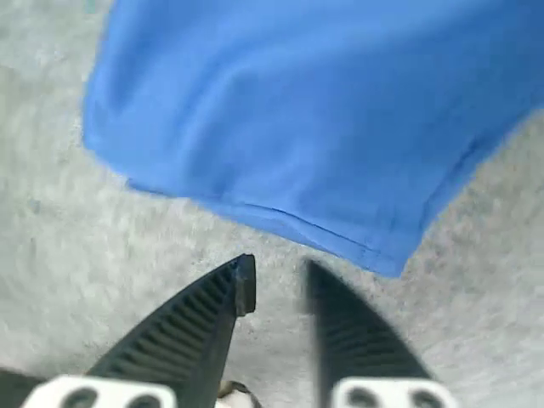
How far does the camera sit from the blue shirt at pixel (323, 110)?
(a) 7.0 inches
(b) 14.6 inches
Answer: a
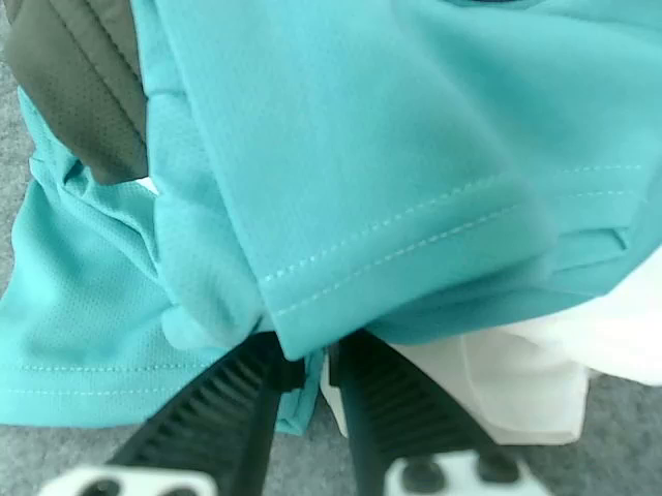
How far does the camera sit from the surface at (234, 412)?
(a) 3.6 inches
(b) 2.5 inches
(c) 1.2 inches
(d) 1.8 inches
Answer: a
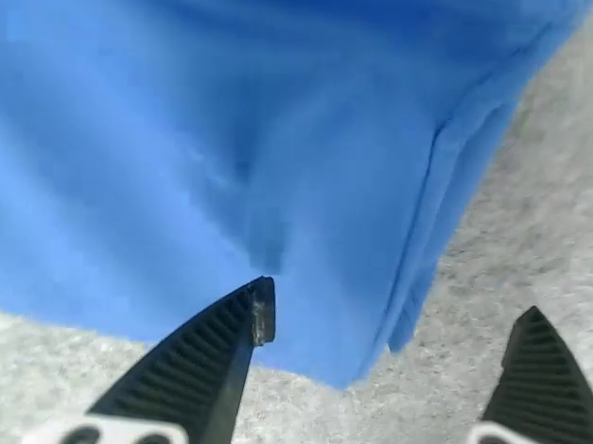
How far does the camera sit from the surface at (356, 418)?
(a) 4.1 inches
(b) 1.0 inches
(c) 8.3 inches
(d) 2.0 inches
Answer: c
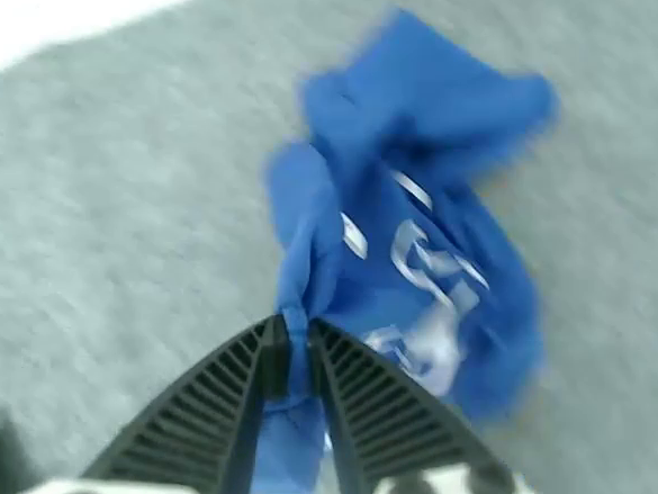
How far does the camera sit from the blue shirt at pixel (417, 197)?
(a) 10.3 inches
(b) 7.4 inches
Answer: a
